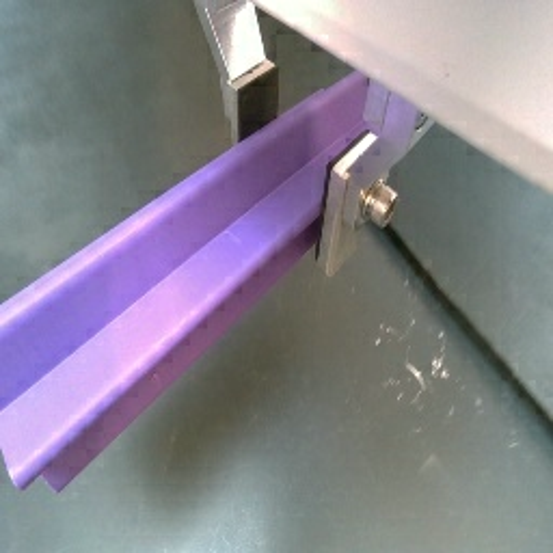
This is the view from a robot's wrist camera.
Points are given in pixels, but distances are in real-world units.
The segment joining the point at (x=430, y=24) and the point at (x=385, y=281) has a length of 17.8 centimetres.
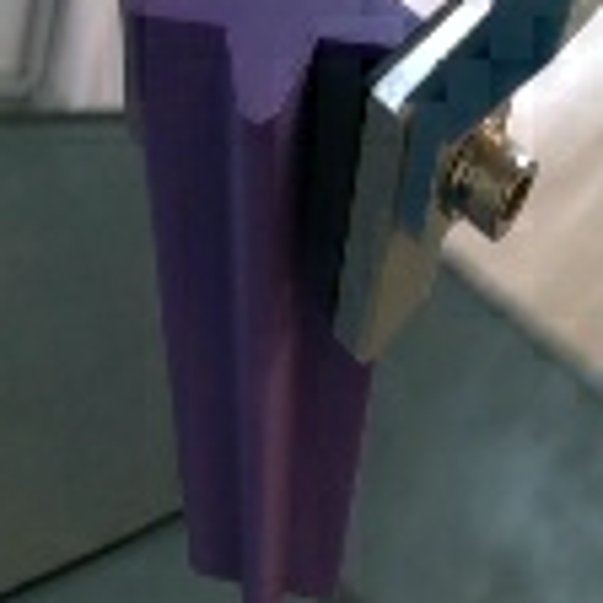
The segment joining the point at (x=61, y=395) and the point at (x=589, y=153) has a length of 42.2 centimetres.
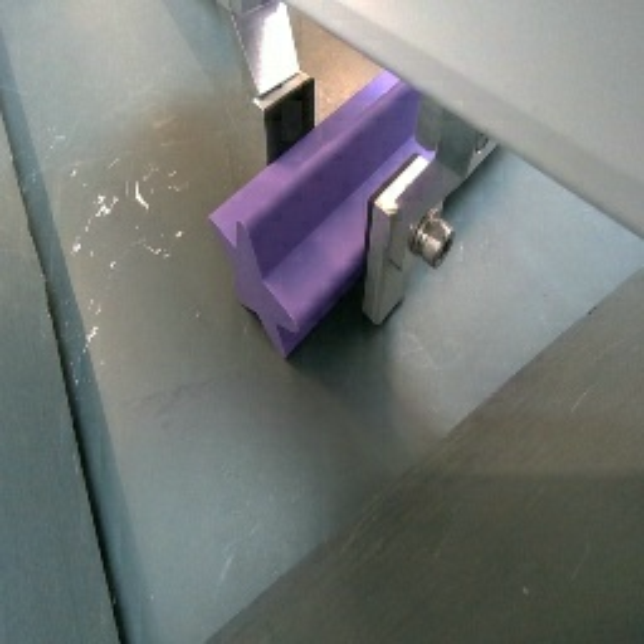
The segment joining the point at (x=51, y=134) and the point at (x=559, y=210) has a length of 23.1 centimetres.
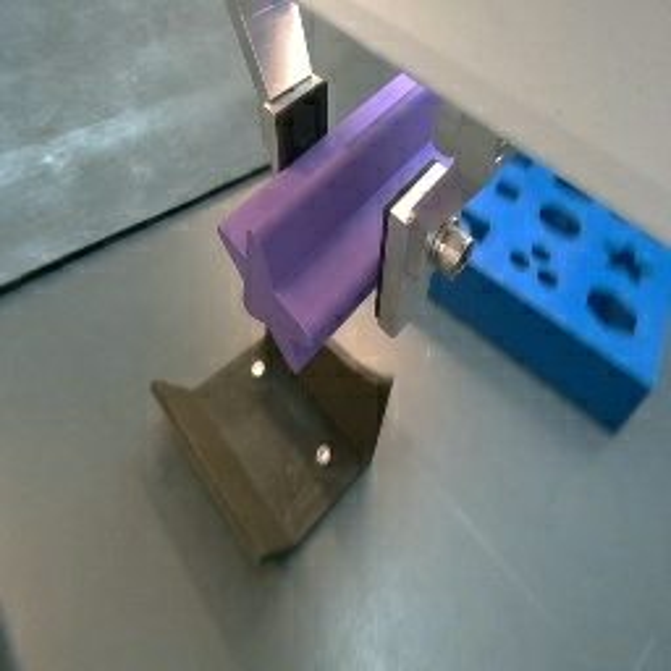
The segment joining the point at (x=205, y=294) and the point at (x=609, y=546) has a length of 35.4 centimetres.
